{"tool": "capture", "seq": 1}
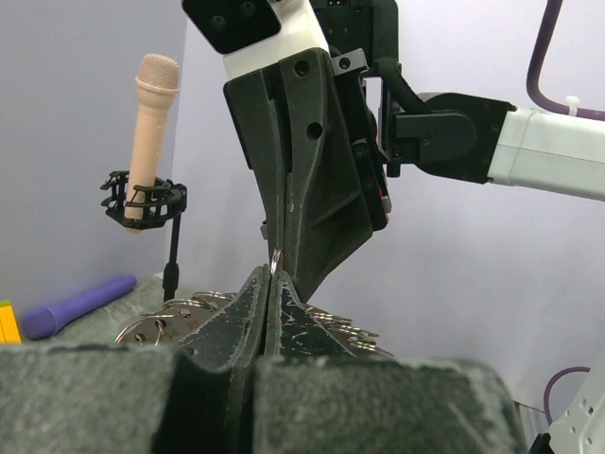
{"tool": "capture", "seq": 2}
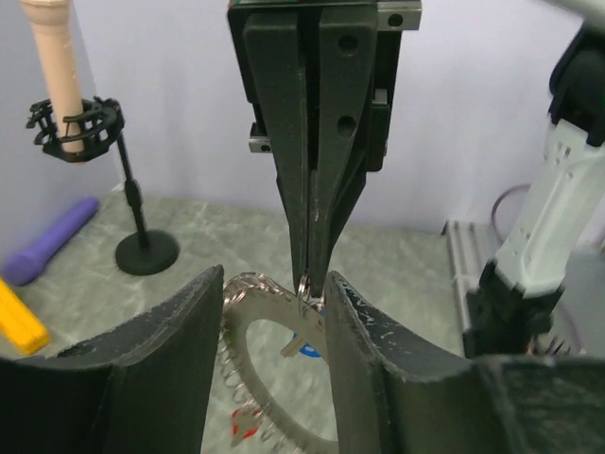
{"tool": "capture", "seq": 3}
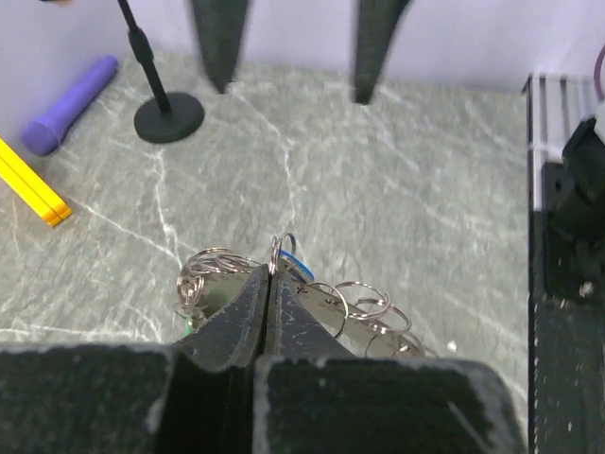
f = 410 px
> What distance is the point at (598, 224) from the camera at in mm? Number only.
433
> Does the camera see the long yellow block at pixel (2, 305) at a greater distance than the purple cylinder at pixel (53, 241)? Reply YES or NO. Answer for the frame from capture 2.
NO.
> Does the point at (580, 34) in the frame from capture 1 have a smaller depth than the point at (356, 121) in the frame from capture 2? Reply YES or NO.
NO.
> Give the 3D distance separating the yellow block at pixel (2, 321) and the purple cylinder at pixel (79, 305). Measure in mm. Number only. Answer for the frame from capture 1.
167
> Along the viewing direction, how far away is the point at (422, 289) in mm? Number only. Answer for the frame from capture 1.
730
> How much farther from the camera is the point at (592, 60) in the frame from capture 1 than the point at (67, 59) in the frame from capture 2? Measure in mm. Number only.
143
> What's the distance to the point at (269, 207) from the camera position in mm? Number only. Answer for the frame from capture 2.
847
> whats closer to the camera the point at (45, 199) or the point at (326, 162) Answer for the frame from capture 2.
point at (326, 162)
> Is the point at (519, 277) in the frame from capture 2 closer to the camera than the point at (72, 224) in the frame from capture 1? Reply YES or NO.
YES.
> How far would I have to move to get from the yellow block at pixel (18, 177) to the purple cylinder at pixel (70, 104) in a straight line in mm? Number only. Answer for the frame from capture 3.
188
